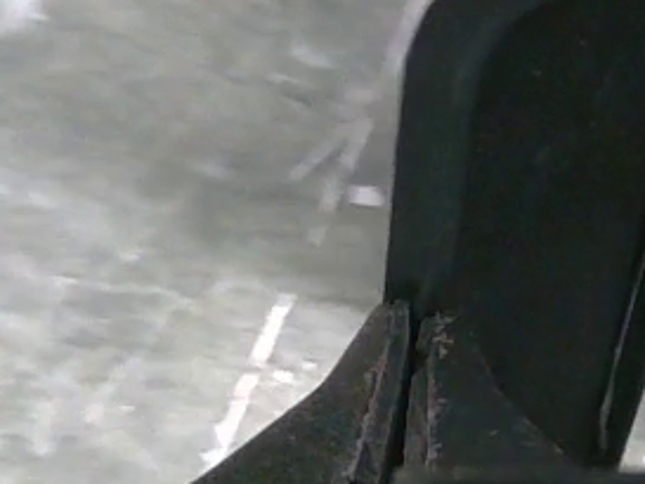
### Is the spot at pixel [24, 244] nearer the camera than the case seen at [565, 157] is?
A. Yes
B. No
B.

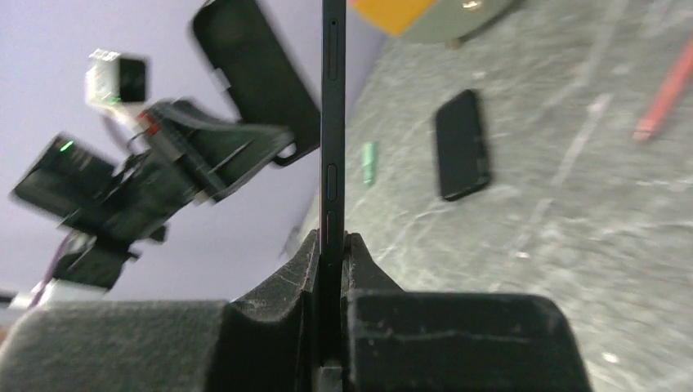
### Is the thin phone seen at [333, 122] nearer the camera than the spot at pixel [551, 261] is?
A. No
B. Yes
B.

